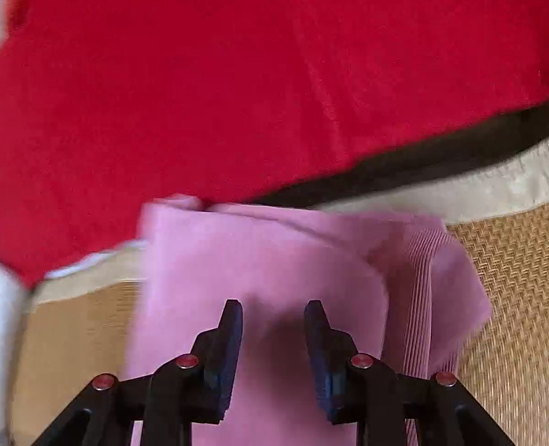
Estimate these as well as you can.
Query: Pixel column 443, row 115 — depth?
Result: About 193 millimeters from the camera.
Query: Estimate the distance between the camera and pixel column 155, row 215.
Result: Around 206 millimeters.
Query: Depth to pixel column 391, row 47, please.
Result: Depth: 184 millimeters.
